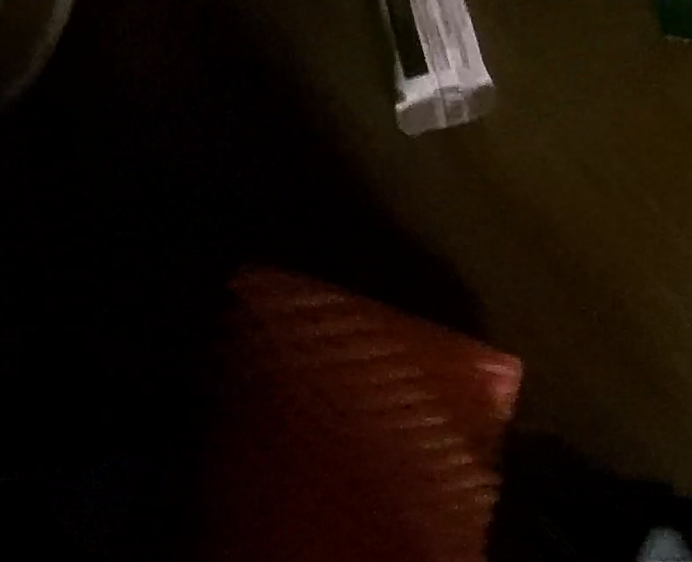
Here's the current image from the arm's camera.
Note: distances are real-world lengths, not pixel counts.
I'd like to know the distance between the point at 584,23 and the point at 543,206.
0.063 metres
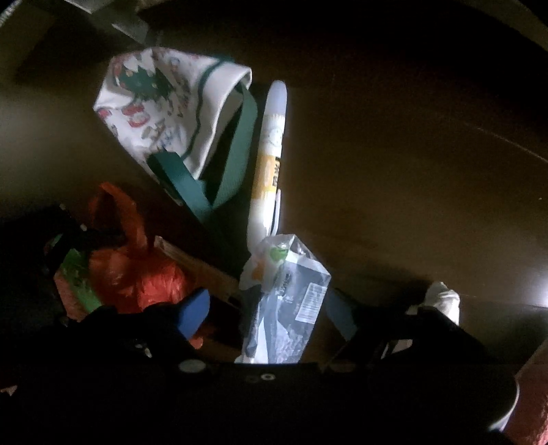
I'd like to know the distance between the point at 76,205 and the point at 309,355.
0.362 metres
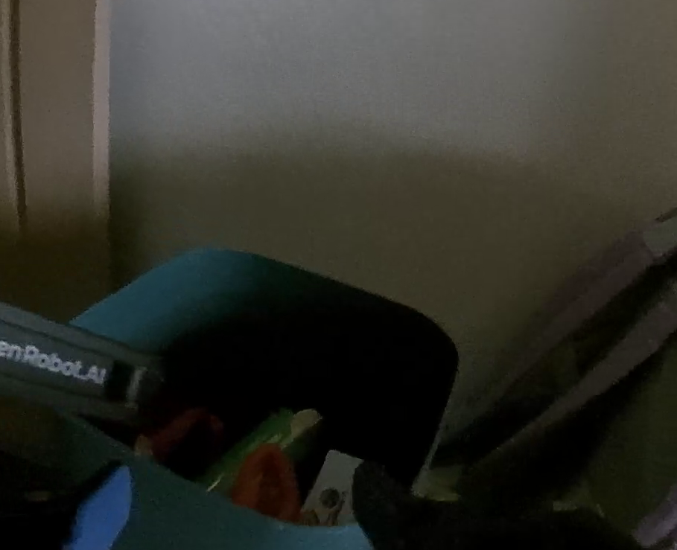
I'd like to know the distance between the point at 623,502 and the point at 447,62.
0.447 metres
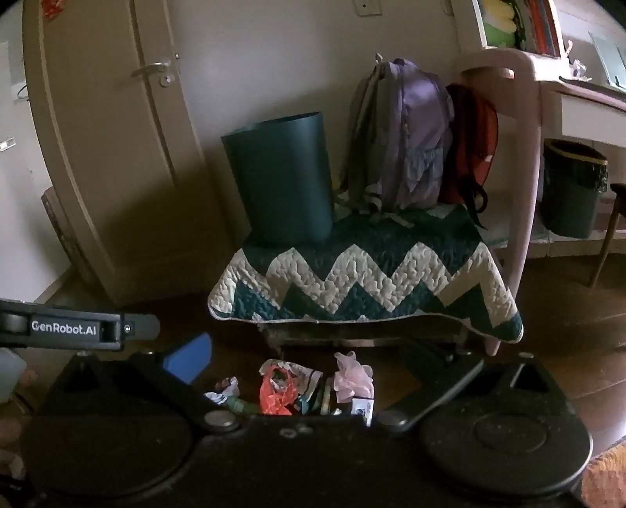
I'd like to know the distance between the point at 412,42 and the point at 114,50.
1.069 metres
